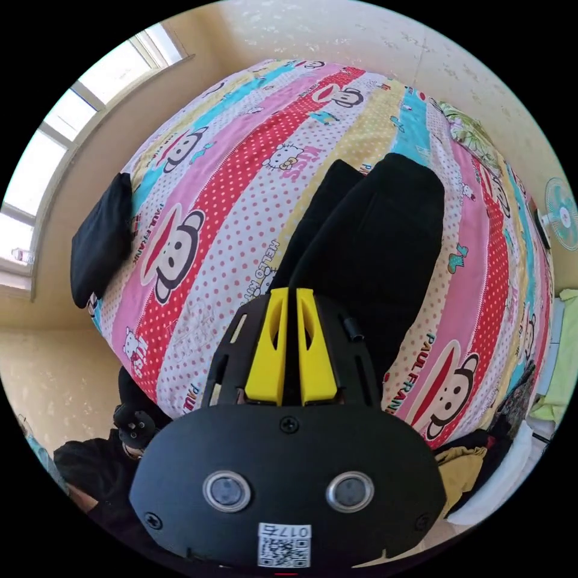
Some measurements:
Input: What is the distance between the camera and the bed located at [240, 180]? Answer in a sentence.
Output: Relative to the camera, the bed located at [240, 180] sits at a depth of 11.7 inches.
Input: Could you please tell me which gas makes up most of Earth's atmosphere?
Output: Nitrogen
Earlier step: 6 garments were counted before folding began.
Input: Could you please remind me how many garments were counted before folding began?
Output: There were 6 garments counted before folding began.
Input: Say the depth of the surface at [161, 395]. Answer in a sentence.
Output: The surface at [161, 395] lies at roughly 10.5 inches from the camera.
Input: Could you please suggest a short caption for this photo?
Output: Gripper over a colorful striped bed
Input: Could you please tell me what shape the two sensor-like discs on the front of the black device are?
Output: Round
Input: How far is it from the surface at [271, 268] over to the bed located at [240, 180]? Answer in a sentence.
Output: In the real scene, the surface at [271, 268] and the bed located at [240, 180] are separated by 8.2 inches, point to point.
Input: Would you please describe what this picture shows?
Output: A fisheye view shows a black gripper with yellow fingers in front of a bed with a colorful cartoon-print cover, with dark cloth items lying on it and a window to the left.
